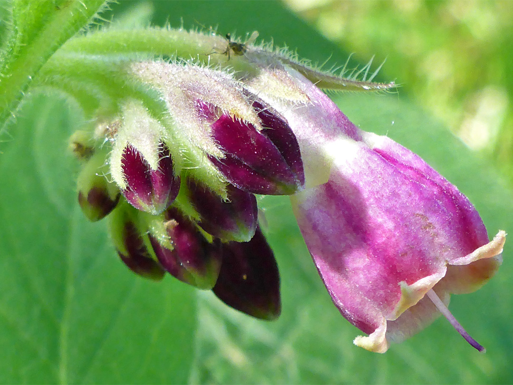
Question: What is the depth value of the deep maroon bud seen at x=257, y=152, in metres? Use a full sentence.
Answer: The depth of the deep maroon bud seen at x=257, y=152 is 0.046 m.

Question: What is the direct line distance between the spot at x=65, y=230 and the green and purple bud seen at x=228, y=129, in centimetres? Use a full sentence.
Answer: distance from the spot at x=65, y=230 to the green and purple bud seen at x=228, y=129 is roughly 2.5 cm

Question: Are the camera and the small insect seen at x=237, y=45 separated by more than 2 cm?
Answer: Yes

